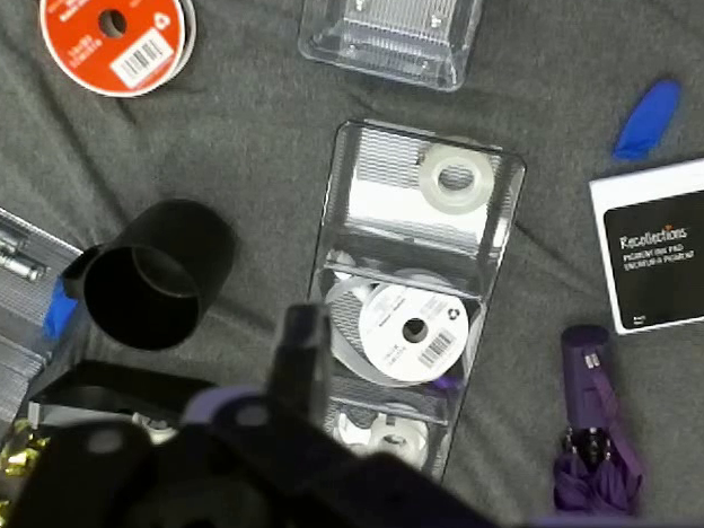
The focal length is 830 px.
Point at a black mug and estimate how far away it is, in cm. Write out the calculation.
Position in the image: (144, 281)
Edge pixels: (100, 328), (218, 215)
Size in the image = √((218 - 100)² + (328 - 215)²) = 163 px
Actual size ≈ 11.7 cm
Depth = focal length · actual size / size in the image = 830 · 11.7 / 163 = 59.6 cm
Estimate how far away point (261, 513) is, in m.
0.11
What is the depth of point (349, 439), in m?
0.71
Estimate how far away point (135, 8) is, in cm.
56.0
